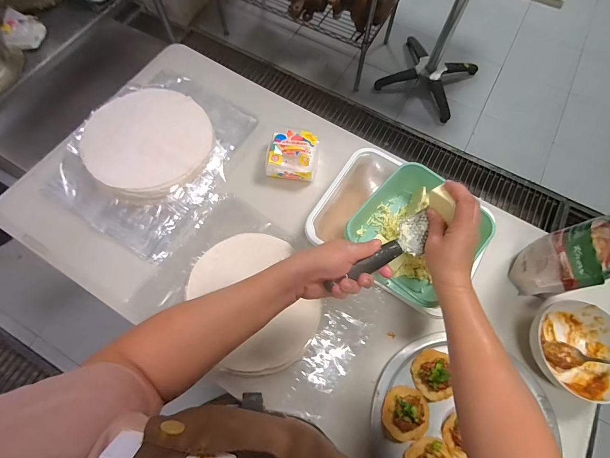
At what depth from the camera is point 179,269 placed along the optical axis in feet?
2.110

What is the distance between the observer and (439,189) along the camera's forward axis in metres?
0.427

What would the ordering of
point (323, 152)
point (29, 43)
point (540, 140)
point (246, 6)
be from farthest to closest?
point (246, 6), point (540, 140), point (29, 43), point (323, 152)

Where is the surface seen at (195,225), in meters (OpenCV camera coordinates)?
(-0.231, -0.008, 0.676)

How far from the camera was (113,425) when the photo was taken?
0.212 m

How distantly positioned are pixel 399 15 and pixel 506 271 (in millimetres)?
1844

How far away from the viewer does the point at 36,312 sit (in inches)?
59.30

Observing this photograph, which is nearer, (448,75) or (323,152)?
(323,152)

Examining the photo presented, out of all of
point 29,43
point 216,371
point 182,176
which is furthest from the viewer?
point 29,43

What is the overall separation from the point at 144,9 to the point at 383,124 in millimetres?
1839

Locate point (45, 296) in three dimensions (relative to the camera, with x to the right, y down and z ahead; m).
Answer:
(-1.220, 0.319, 1.524)

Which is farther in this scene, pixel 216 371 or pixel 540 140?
pixel 540 140

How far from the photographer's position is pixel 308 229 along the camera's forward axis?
58.2 cm

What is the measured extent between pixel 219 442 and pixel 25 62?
1656 millimetres

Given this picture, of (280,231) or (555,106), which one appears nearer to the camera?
(280,231)

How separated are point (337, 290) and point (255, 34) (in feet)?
7.332

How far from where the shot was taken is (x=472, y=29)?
1.997m

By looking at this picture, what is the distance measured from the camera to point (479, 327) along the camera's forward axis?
359mm

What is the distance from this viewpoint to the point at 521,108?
1.866 metres

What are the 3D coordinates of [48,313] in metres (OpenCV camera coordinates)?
(-1.183, 0.393, 1.501)

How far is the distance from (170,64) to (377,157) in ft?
1.964

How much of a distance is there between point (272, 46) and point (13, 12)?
1322 mm

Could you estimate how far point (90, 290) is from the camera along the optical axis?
2.014 feet
